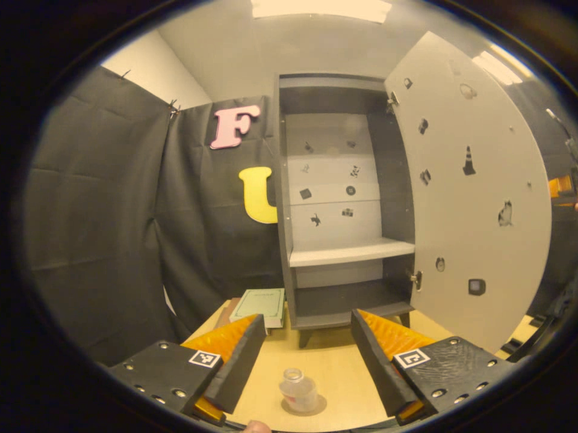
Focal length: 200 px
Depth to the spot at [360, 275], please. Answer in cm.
72 cm

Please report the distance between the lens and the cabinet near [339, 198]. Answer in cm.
75 cm

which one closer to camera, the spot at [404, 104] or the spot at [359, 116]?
the spot at [404, 104]

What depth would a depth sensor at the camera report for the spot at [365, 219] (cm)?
74 cm

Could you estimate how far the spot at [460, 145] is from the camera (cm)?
23 cm

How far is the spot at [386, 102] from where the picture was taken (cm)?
50 cm

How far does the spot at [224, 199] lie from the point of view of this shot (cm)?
96 cm

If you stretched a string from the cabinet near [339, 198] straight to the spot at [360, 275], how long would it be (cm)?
37 cm

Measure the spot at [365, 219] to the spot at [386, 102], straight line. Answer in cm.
54 cm

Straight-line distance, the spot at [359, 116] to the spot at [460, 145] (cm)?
65 cm

